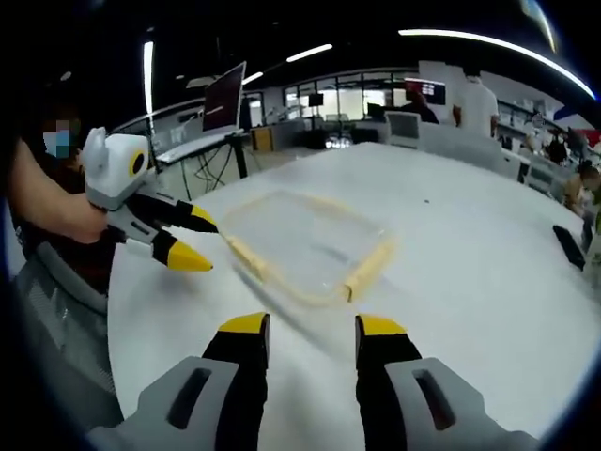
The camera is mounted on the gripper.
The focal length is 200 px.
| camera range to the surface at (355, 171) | 544 millimeters |
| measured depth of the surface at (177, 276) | 240 millimeters |
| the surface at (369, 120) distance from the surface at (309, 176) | 4592 millimeters |
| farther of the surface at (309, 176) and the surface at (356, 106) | the surface at (356, 106) |
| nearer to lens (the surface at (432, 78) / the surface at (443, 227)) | the surface at (443, 227) |
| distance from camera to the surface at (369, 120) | 4139 millimeters |
